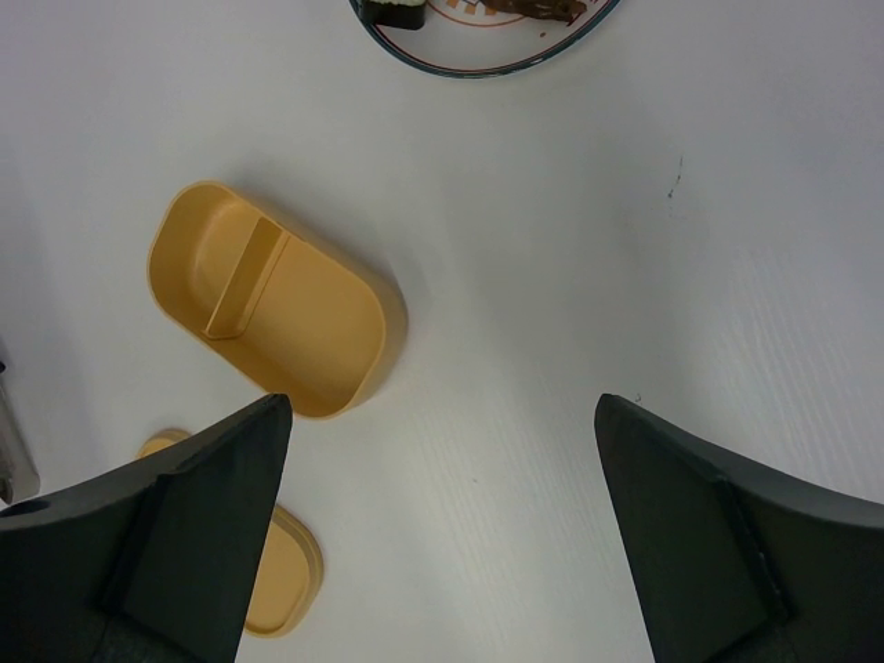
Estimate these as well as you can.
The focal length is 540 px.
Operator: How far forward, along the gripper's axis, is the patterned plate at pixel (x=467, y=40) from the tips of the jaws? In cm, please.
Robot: 28 cm
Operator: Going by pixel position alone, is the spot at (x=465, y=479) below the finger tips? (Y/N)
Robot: Y
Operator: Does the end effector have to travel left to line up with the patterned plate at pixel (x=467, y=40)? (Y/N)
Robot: N
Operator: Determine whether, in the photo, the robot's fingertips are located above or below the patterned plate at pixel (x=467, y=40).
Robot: below
